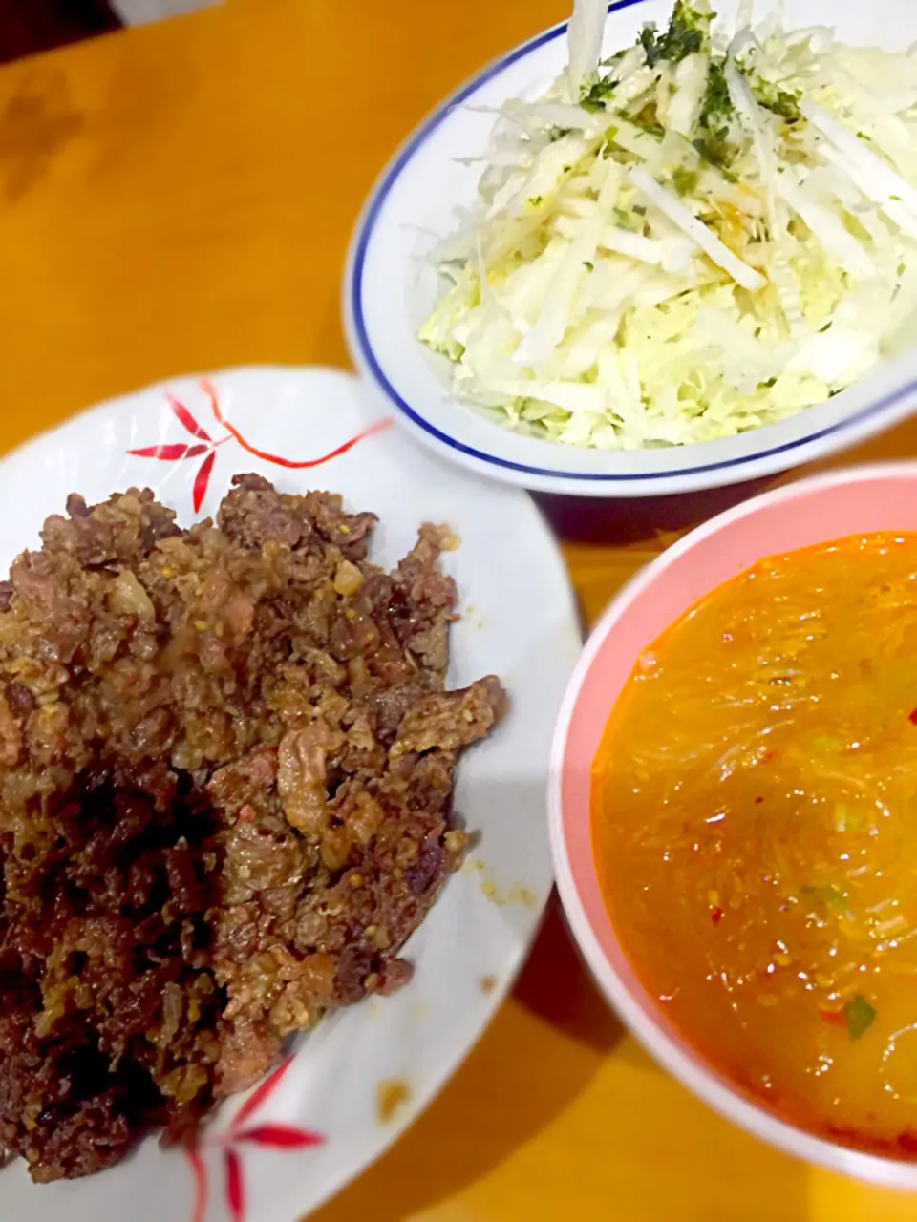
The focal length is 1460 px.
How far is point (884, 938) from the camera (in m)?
0.303
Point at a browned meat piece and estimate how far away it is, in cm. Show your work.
Pixel: (450, 719)
Edges: (392, 749), (502, 695)
Size in the image = √((502 − 392)² + (749 − 695)²) = 123 px
Real size ≈ 3.2 cm
Depth = focal length × real size ÷ size in the image = 1460 × 3.2 ÷ 123 = 38.0 cm
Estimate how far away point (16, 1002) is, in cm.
37.0
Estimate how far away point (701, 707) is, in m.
0.332
